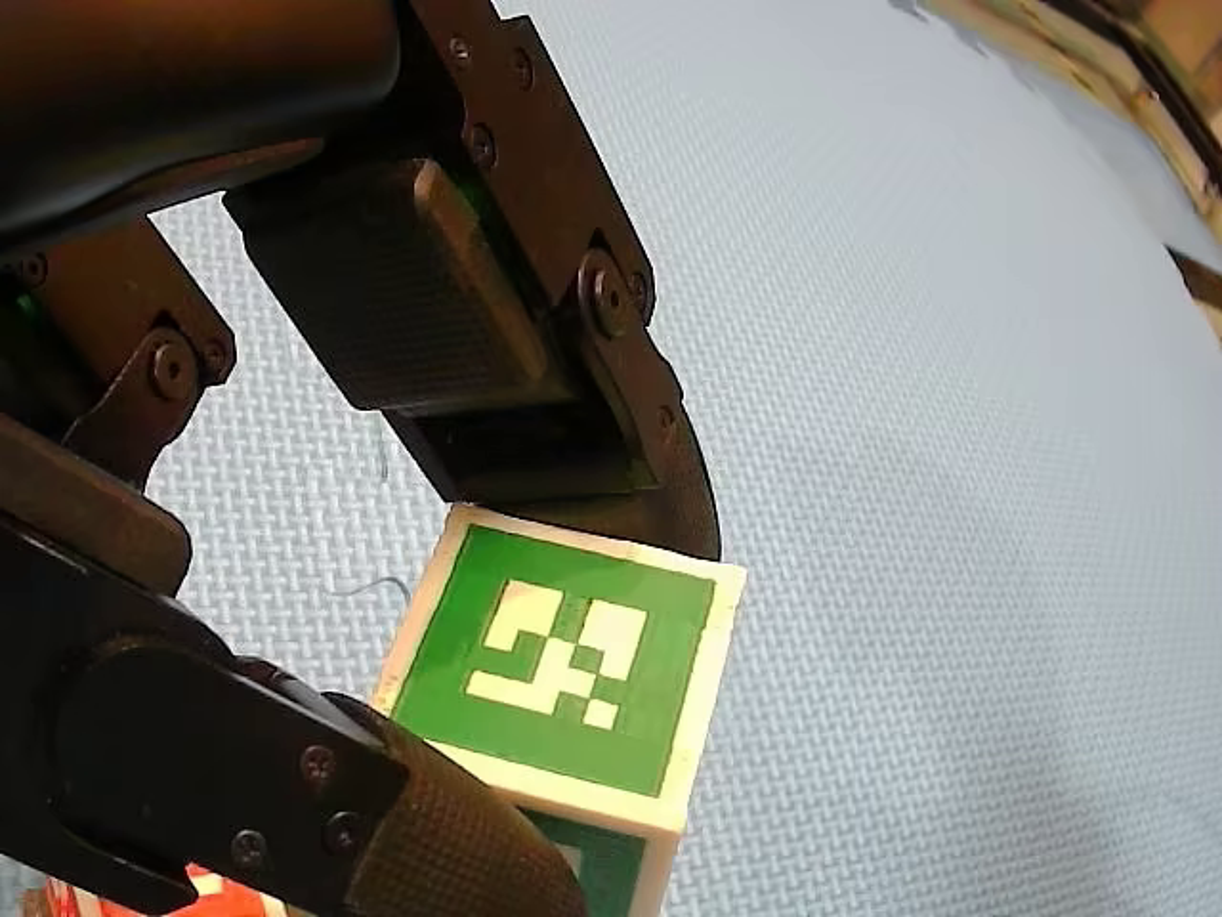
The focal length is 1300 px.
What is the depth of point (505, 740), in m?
0.12
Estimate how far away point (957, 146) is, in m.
0.55
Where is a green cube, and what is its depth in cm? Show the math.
Pixel: (558, 658)
Opposite edges: (385, 672), (700, 750)
Span in pixels = √((700 − 385)² + (750 − 672)²) = 325 px
Real span ≈ 3.2 cm
Distance from the camera = focal length × real span / span in pixels = 1300 × 3.2 / 325 = 12.8 cm
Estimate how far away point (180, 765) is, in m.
0.08
